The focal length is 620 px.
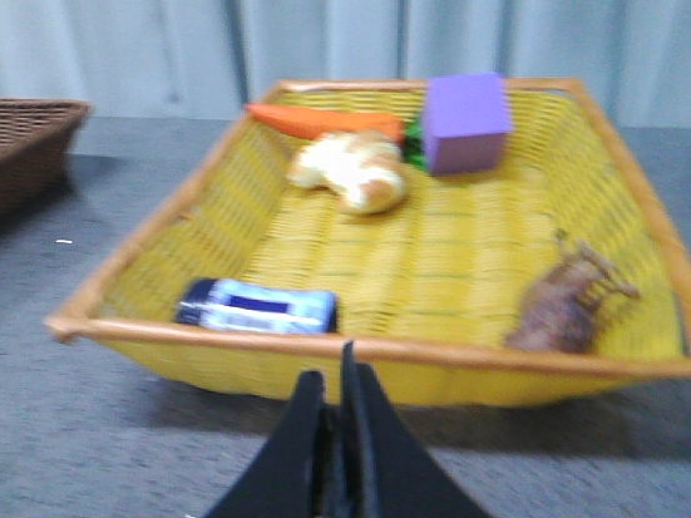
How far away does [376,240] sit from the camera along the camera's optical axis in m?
0.457

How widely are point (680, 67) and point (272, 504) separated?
2.367 ft

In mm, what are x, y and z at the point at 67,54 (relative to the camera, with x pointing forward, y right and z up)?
(781, -357, 262)

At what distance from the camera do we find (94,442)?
0.303 metres

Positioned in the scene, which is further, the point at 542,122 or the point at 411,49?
the point at 411,49

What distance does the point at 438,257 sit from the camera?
432 millimetres

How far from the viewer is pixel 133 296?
1.074 feet

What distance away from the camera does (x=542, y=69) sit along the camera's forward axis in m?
0.681

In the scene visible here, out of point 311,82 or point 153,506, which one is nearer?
point 153,506

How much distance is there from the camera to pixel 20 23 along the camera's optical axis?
0.775m

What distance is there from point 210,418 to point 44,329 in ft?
0.477

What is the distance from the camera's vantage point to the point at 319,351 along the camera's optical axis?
0.859 ft

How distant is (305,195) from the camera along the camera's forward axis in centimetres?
51.8

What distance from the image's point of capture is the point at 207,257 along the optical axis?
0.403 meters

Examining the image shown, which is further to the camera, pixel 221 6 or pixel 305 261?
pixel 221 6

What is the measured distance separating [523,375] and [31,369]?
27.0cm

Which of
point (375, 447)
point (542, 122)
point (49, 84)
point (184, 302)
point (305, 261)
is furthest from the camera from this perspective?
point (49, 84)

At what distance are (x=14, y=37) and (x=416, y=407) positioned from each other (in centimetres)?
75.8

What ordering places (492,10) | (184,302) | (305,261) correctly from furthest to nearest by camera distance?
(492,10), (305,261), (184,302)

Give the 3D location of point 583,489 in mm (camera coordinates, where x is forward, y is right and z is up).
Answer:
(273, 102, -99)

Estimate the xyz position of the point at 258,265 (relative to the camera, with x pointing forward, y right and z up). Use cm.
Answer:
(43.4, -6.1, -0.4)

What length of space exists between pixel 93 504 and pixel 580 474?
21.4 centimetres

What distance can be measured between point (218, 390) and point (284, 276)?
0.383ft
